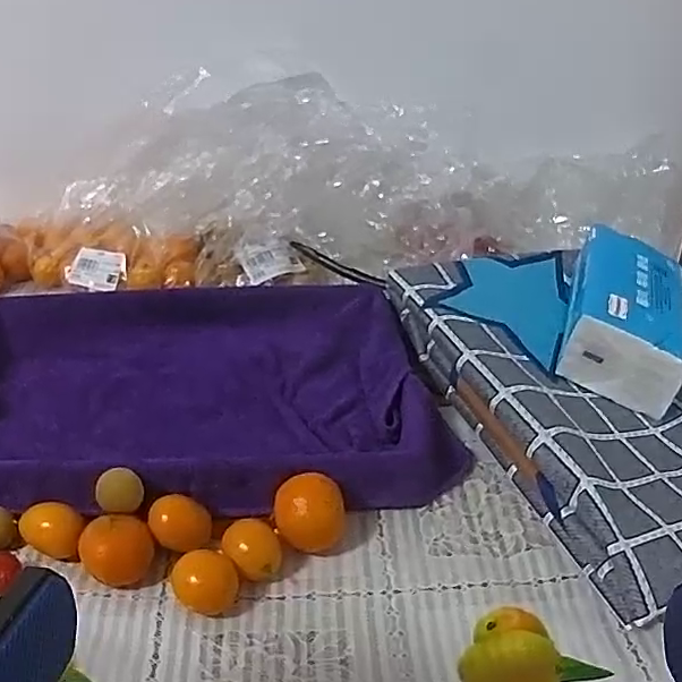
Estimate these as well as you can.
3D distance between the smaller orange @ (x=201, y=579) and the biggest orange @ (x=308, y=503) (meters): 0.07
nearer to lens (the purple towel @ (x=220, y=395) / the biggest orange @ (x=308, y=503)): biggest orange
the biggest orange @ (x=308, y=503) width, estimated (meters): 0.04
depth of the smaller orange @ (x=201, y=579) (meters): 0.33
